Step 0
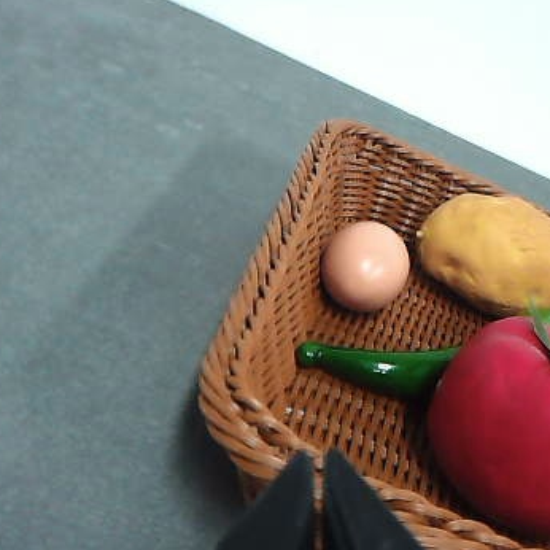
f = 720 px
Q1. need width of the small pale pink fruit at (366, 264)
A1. 4.1 centimeters

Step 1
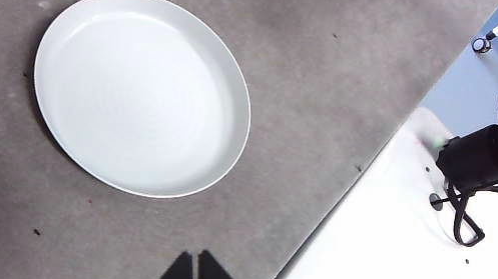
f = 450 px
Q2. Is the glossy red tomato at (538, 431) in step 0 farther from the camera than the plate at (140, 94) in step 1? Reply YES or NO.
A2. NO

